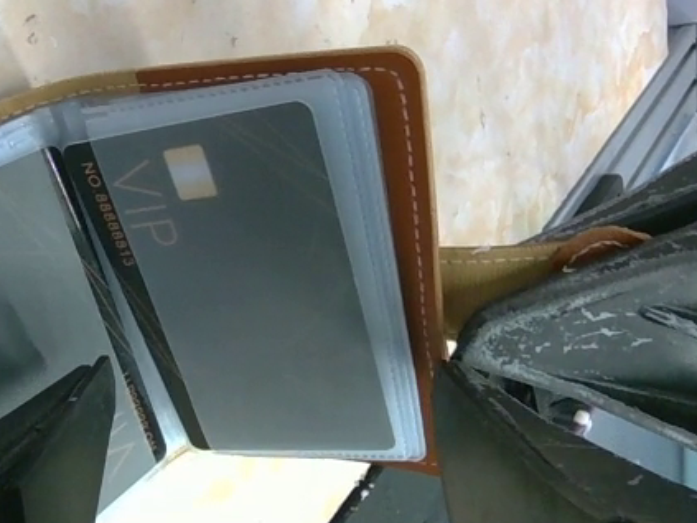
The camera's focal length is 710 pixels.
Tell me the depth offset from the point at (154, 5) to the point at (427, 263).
-37mm

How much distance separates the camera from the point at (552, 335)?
146mm

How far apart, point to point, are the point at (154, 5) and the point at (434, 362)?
111mm

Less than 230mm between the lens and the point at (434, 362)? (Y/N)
Y

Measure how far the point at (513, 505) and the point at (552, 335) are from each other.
53mm

